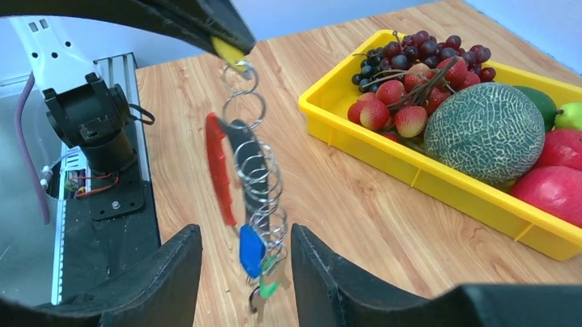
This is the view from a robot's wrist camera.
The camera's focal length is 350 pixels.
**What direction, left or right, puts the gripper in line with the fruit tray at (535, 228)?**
right

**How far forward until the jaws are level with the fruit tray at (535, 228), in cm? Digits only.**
12.2

